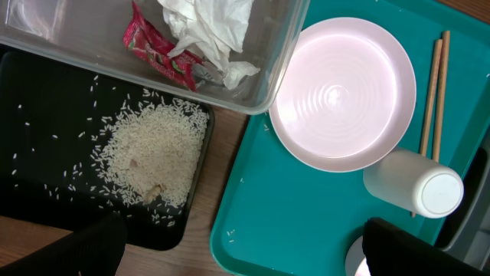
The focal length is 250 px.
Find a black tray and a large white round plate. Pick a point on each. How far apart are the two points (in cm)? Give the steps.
Black tray: at (47, 85), depth ~ 29.3 cm
Large white round plate: at (342, 107), depth ~ 32.1 cm
Offset across the image ~ 36.3 cm
Depth offset = 32.1 - 29.3 = 2.8 cm
Straight-line distance = sqrt(offset across the image**2 + depth offset**2) = sqrt(36.3**2 + 2.8**2) = 36.4 cm
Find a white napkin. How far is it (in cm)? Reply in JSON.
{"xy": [208, 22], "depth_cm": 24.8}
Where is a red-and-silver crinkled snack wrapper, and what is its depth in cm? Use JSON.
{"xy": [145, 41], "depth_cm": 24.7}
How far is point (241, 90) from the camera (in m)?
0.290
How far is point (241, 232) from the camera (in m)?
0.335
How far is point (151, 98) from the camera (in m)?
0.303
